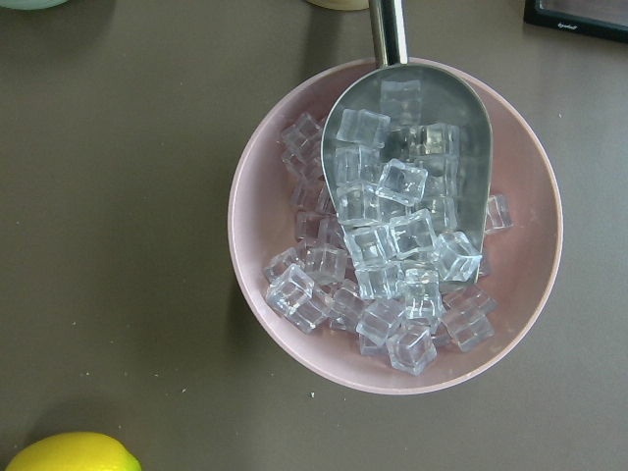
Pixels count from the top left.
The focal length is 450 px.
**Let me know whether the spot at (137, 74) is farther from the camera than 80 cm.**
no

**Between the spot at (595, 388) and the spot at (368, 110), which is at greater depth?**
the spot at (595, 388)

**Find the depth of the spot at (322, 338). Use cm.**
31 cm

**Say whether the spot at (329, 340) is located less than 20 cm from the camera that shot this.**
no

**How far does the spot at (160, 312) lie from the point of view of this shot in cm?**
35 cm

